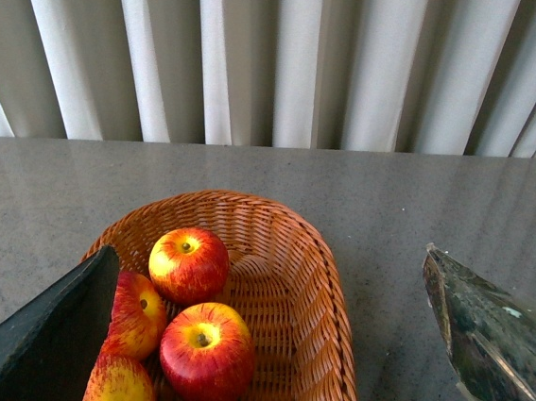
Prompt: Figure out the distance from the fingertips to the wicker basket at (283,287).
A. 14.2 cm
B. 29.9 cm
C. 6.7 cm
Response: B

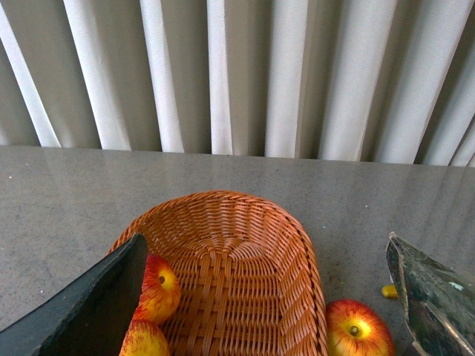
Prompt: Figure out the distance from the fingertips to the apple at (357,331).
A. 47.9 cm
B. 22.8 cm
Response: B

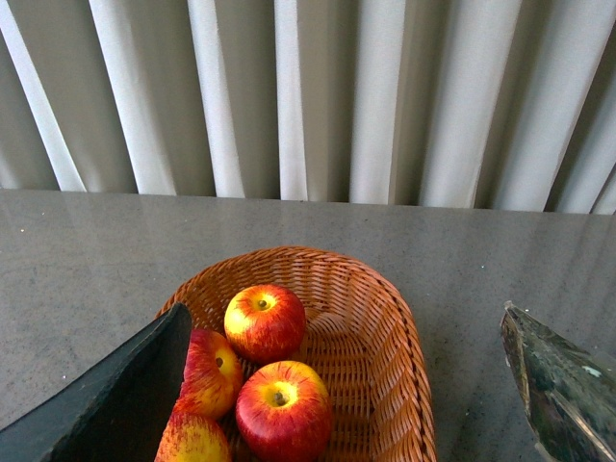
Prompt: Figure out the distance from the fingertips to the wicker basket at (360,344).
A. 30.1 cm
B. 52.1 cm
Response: A

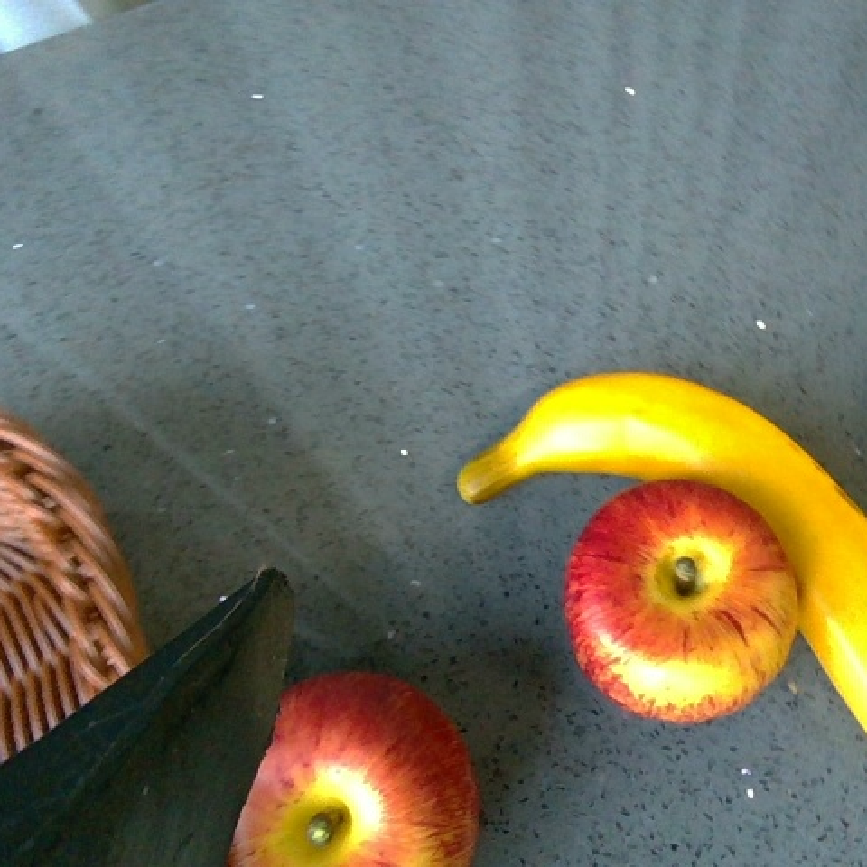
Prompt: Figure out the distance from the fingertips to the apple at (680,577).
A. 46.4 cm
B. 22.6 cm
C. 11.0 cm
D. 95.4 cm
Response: C

